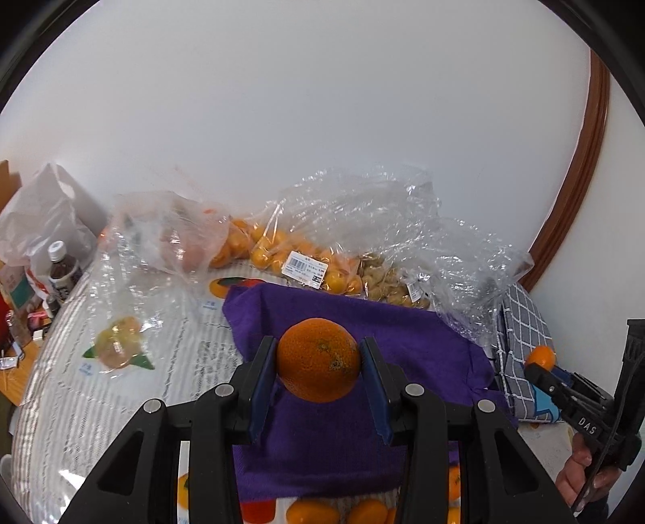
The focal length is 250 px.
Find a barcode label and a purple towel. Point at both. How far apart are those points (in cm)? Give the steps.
Barcode label: at (305, 270), depth ~ 34.4 cm
Purple towel: at (312, 450), depth ~ 18.2 cm
Offset across the image ~ 16.4 cm
Depth offset = 34.4 - 18.2 = 16.2 cm
Total distance = sqrt(offset across the image**2 + depth offset**2) = sqrt(16.4**2 + 16.2**2) = 23.1 cm
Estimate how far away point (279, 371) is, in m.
0.105
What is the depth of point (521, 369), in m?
0.312
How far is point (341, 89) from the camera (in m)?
0.289
